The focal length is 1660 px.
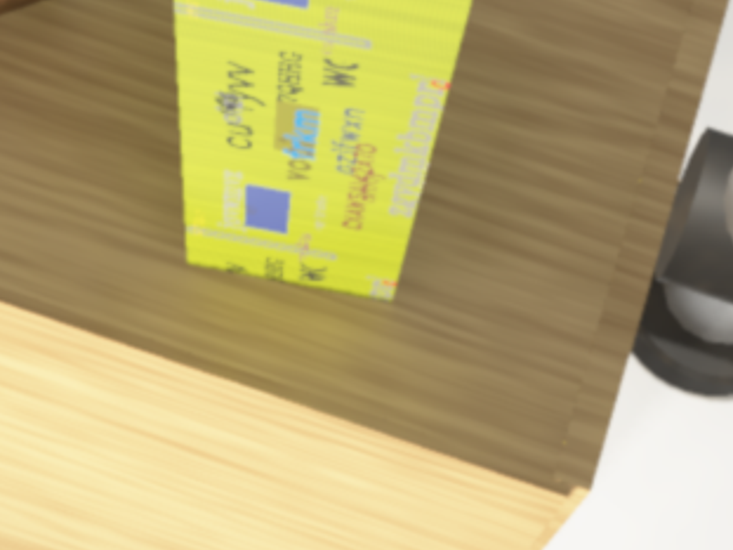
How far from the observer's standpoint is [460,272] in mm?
446

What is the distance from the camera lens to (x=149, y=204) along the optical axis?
446 mm

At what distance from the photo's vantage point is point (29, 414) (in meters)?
0.529

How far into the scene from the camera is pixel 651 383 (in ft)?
3.655

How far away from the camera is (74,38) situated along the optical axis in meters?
0.463

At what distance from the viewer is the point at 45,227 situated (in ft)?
1.449

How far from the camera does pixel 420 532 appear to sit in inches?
19.83
